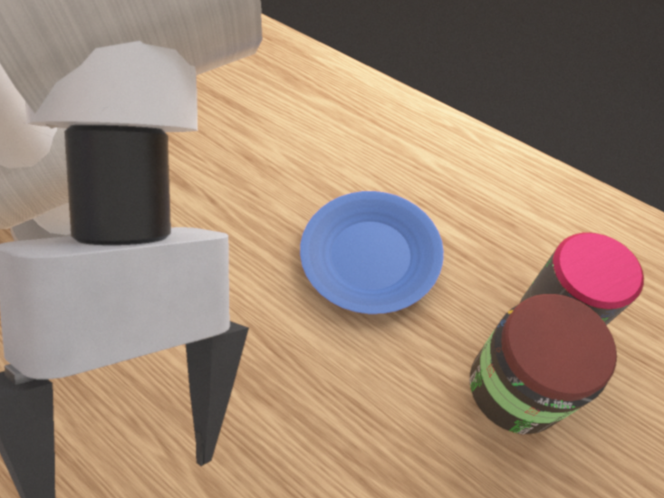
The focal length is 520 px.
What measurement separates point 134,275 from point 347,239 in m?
0.342

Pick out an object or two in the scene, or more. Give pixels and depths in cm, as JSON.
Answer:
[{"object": "plate", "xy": [371, 252], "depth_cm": 56.8}, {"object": "jar", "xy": [543, 364], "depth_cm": 38.3}]

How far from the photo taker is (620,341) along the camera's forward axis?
516 mm

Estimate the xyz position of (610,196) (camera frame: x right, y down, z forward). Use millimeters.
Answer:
(327, -61, 608)

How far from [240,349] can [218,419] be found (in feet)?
0.158

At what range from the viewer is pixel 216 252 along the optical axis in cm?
29.1

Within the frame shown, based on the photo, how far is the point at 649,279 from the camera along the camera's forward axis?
551mm

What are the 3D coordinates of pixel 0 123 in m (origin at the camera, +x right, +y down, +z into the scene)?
(-0.263, -0.099, 0.408)

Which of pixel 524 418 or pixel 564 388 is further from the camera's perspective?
pixel 524 418

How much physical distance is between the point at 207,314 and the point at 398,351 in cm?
26.8

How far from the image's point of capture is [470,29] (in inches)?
75.43

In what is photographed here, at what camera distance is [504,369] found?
40.0 cm

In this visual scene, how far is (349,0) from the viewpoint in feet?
6.619

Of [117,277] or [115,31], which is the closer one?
[115,31]

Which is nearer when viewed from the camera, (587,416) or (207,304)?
(207,304)

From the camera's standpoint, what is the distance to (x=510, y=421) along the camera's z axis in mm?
446

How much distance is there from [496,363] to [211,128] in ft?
1.521

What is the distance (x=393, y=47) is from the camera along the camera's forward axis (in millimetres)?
1869
